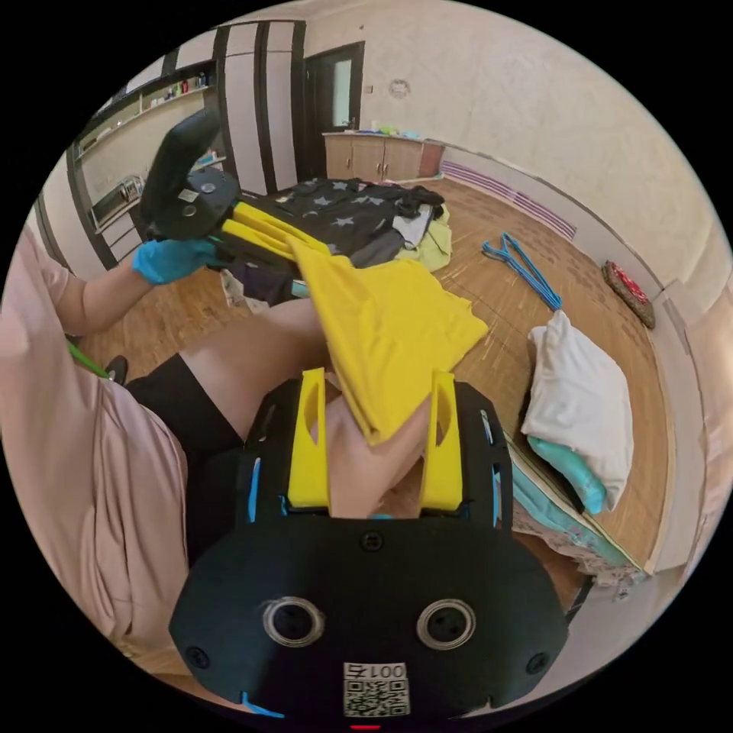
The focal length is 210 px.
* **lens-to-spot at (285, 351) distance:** 31.2 centimetres
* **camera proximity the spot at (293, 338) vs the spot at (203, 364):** The spot at (203, 364)
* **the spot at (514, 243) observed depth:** 69.1 centimetres
